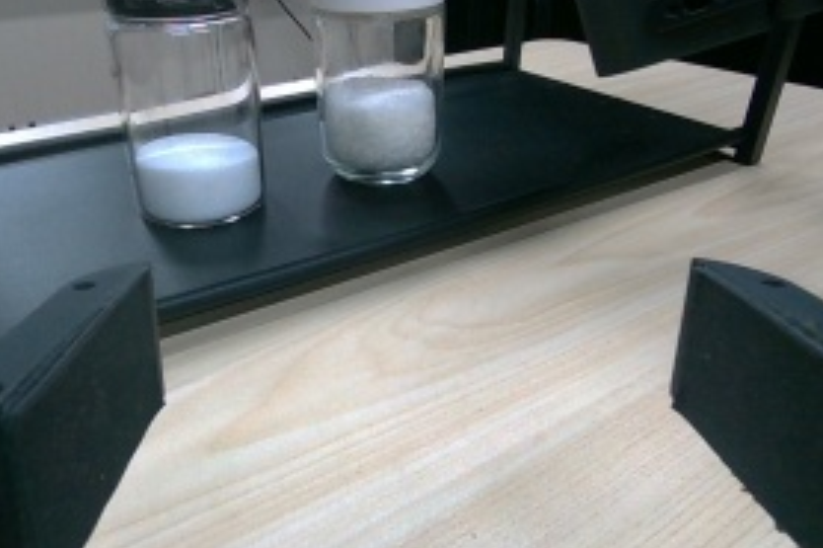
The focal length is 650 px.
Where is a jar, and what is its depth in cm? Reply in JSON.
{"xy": [185, 81], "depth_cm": 24.3}
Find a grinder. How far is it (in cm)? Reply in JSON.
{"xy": [377, 39], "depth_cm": 26.7}
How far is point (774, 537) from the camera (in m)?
0.148
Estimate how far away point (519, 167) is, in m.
0.330
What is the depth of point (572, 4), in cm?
138.6
